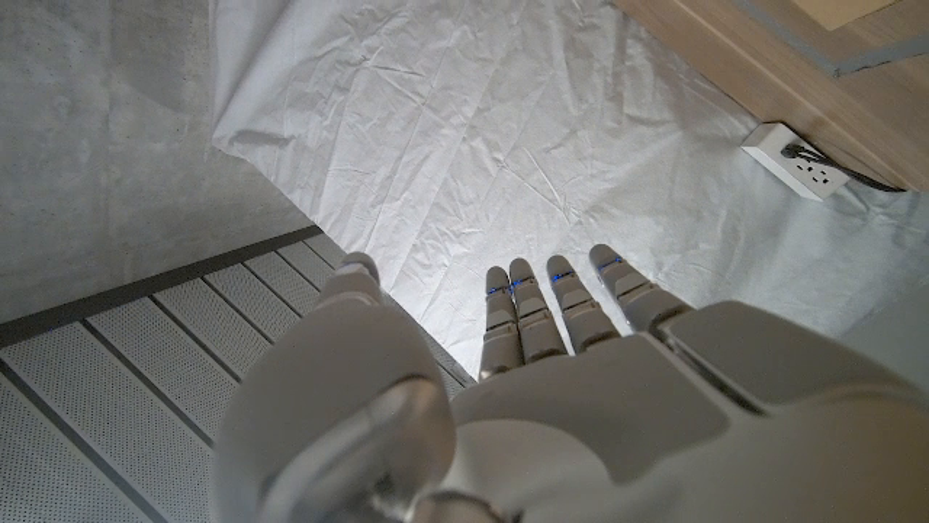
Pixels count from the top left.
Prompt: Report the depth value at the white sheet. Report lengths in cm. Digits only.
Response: 78.8

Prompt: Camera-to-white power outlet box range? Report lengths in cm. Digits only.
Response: 53.4

